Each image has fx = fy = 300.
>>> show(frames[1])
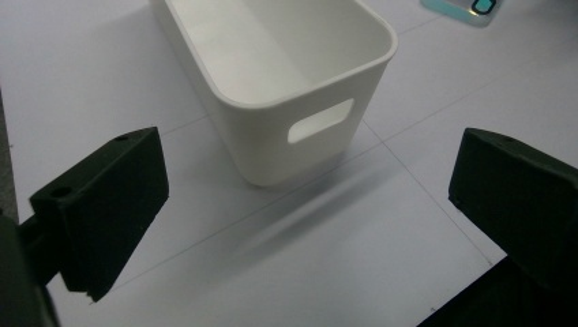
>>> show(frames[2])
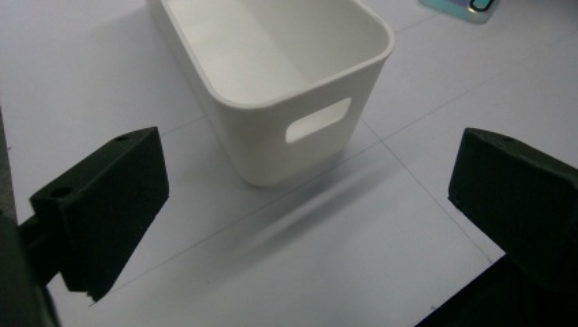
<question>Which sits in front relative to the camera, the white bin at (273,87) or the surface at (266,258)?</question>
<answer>The surface at (266,258)</answer>
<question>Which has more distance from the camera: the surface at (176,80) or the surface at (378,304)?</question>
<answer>The surface at (176,80)</answer>
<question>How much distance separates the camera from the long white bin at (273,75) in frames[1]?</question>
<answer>10.3 inches</answer>
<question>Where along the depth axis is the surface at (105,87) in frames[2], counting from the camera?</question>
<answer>10.0 inches</answer>
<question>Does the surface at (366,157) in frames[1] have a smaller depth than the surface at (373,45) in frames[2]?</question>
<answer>No</answer>
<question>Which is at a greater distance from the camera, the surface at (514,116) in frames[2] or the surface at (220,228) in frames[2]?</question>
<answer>The surface at (514,116) in frames[2]</answer>
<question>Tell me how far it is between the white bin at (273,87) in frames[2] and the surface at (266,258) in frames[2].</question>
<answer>5.6 inches</answer>
